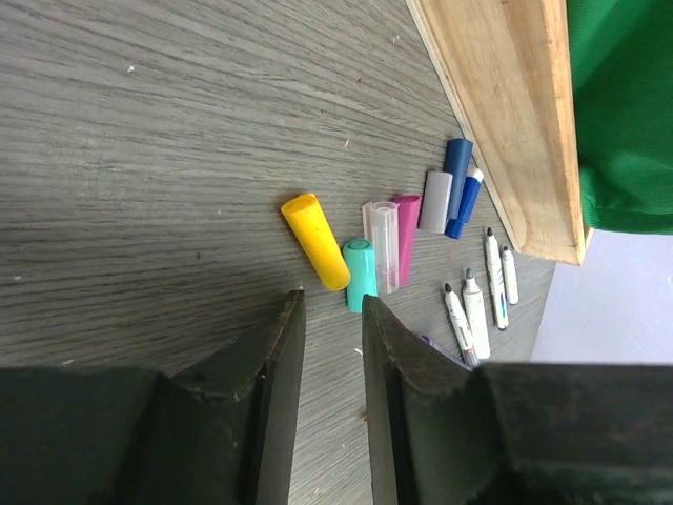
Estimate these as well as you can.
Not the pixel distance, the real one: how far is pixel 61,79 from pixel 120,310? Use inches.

They're about 2.1 in apart.

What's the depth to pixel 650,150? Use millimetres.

Close to 241 mm.

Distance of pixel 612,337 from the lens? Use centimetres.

54.2 cm.

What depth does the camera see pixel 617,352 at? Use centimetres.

I'd say 54.0 cm.

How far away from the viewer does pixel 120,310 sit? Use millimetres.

I'd say 102 mm.

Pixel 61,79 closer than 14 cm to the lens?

yes

